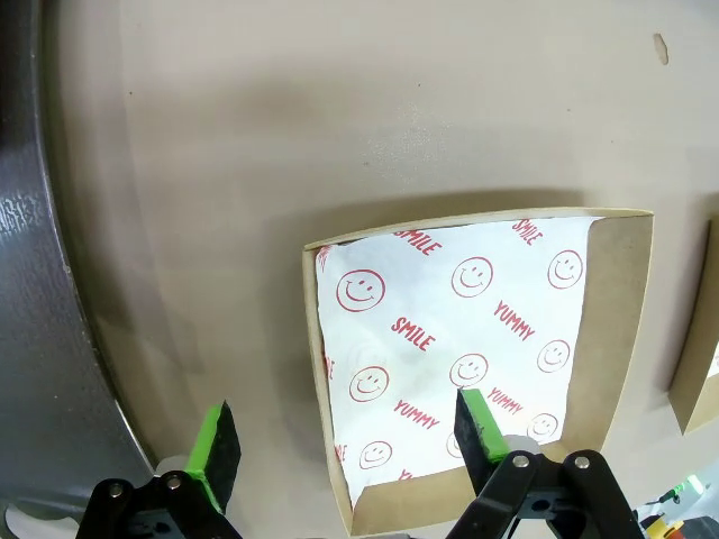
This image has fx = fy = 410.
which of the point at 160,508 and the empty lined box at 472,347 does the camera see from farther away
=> empty lined box at 472,347
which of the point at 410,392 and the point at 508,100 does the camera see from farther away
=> point at 410,392
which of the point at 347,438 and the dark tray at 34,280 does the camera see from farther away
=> point at 347,438
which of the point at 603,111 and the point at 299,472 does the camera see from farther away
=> point at 299,472
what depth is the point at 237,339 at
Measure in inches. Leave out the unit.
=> 6.3
